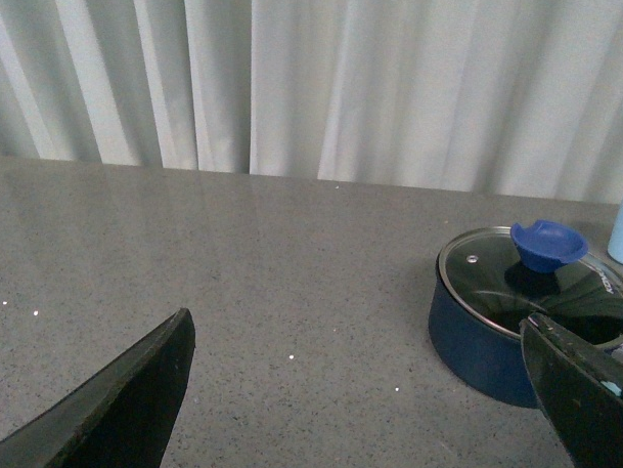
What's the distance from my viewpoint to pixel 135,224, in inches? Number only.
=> 24.2
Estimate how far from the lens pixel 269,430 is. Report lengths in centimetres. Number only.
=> 32.8
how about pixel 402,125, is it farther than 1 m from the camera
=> no
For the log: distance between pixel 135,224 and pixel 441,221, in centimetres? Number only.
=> 46.7
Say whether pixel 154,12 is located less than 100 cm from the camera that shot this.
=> yes
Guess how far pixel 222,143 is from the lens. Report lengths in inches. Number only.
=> 28.4
